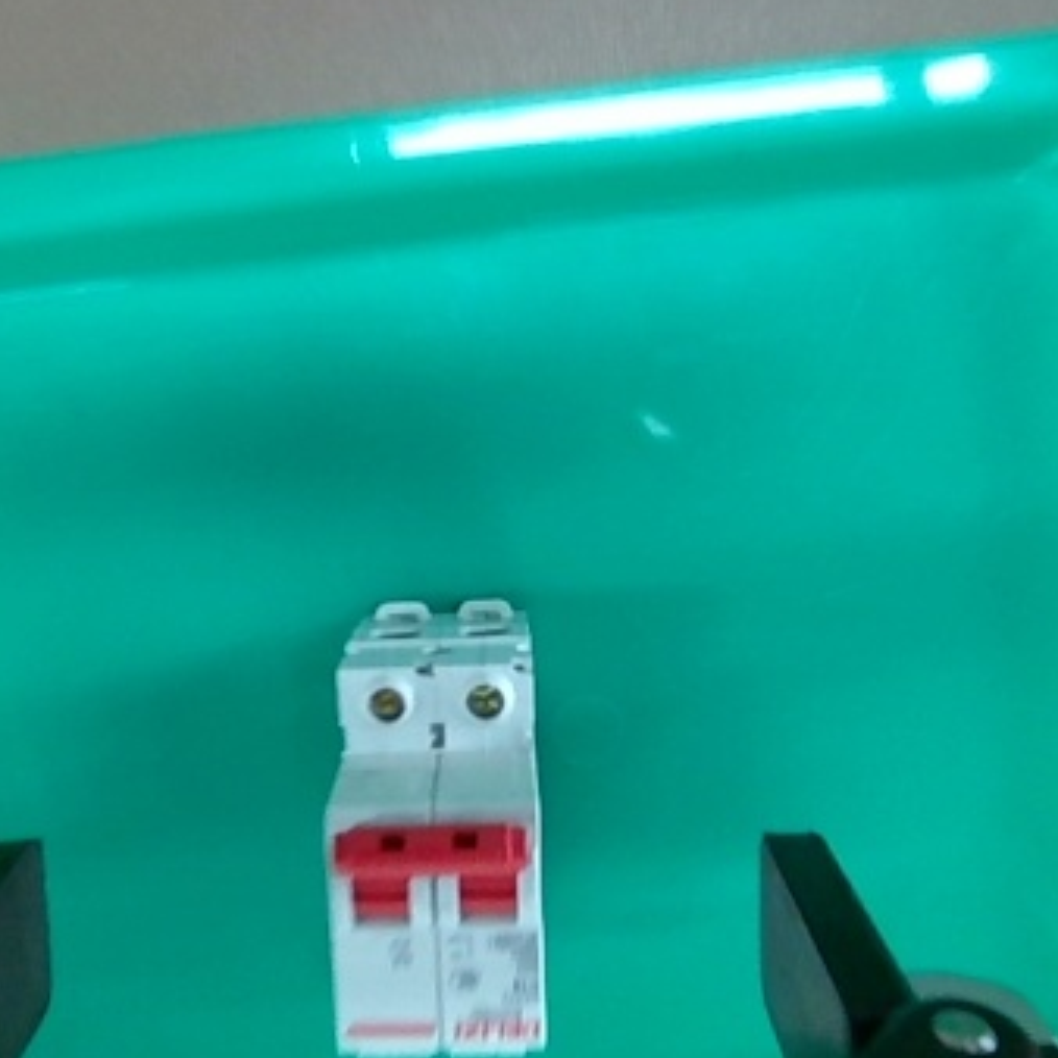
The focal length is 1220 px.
From one end to the other, the breaker is roughly 9cm.
From the image, the width of the breaker is estimated at 4cm.
Between the breaker and the green tray, the one that comes first in depth is the breaker.
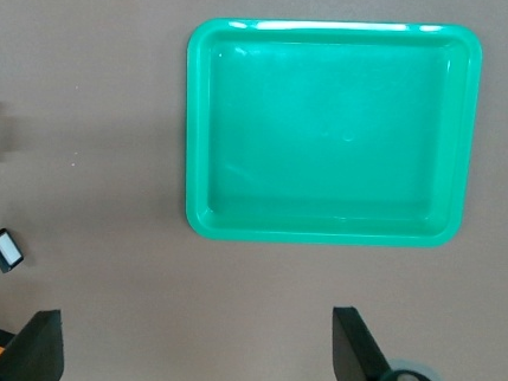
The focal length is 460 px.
From the image, the width of the green tray is estimated at 33cm.
